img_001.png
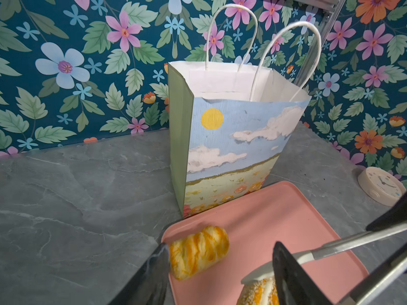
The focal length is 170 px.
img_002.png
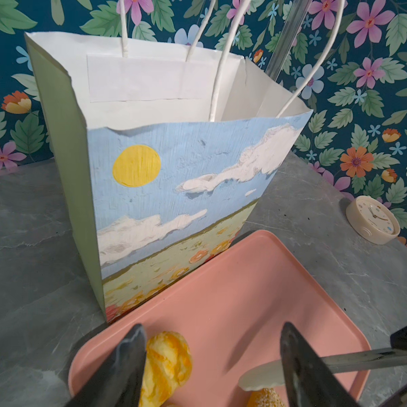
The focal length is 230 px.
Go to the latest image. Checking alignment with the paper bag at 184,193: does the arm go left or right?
Left.
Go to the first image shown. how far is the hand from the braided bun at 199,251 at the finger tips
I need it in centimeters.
About 23.2 centimetres.
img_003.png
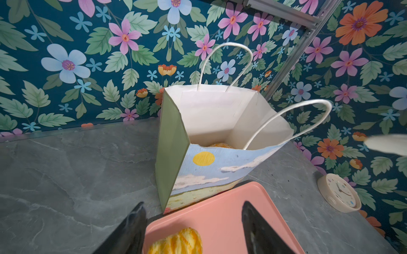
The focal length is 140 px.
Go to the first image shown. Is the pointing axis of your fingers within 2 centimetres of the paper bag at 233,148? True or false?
False.
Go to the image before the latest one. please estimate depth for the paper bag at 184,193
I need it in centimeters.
About 18.5 centimetres.
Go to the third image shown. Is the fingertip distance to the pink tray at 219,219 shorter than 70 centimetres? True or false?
True.
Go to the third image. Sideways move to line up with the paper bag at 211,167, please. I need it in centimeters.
Right: 2.7 centimetres.
